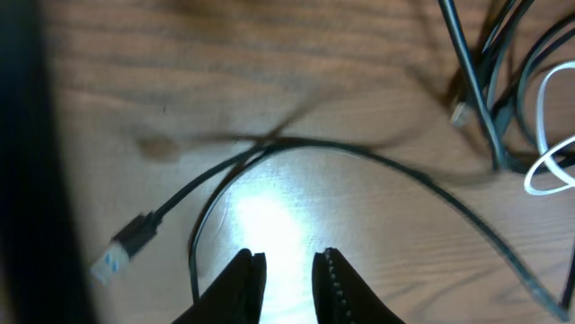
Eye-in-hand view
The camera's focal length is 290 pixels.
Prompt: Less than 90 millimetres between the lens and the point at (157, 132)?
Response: no

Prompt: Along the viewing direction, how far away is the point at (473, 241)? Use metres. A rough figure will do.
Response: 0.26 metres

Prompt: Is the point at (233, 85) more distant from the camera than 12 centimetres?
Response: yes

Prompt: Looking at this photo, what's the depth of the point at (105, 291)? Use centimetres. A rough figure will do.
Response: 21 centimetres

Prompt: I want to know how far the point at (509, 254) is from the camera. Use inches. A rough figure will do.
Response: 11 inches

